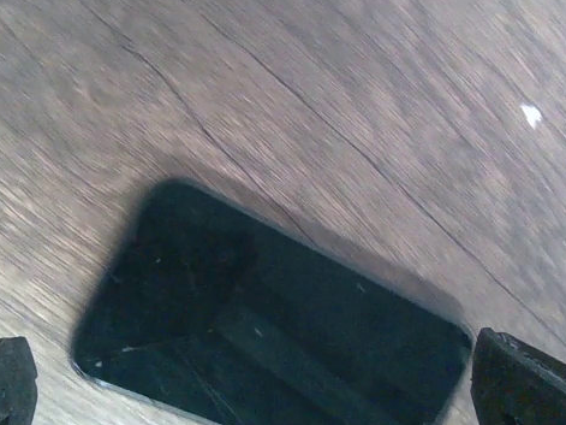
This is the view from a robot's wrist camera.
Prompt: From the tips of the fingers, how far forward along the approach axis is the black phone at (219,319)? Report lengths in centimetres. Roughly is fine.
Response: 6

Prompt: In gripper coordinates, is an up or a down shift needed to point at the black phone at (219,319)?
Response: down

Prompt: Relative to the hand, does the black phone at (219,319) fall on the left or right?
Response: left

